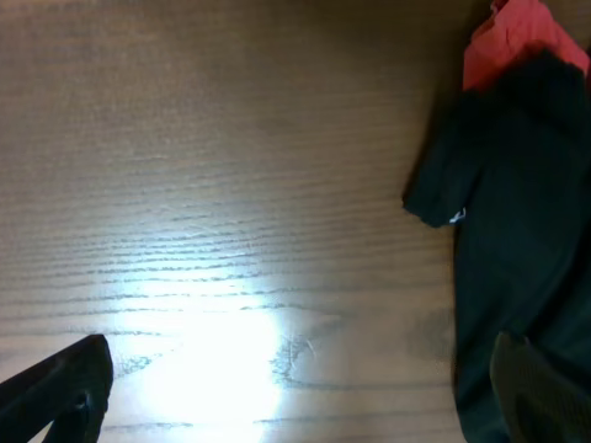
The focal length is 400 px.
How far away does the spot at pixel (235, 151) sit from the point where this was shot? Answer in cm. About 20.9 cm
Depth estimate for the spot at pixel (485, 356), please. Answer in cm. About 23.2 cm
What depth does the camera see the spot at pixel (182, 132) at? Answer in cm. About 20.5 cm
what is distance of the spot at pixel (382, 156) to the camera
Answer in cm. About 21.7 cm
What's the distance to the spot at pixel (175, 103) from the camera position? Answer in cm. About 20.1 cm
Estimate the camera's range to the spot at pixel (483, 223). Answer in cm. About 20.3 cm
